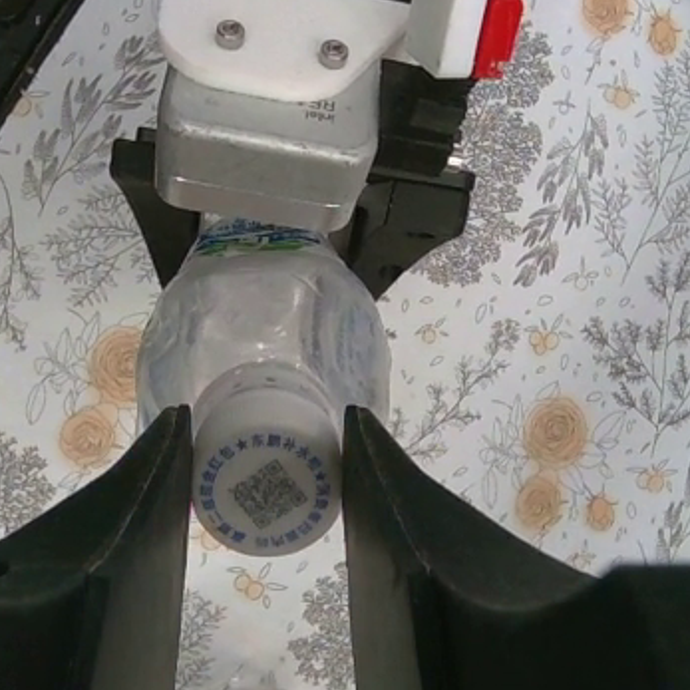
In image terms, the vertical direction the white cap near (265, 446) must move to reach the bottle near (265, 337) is up.
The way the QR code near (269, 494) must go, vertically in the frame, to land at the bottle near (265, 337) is up.
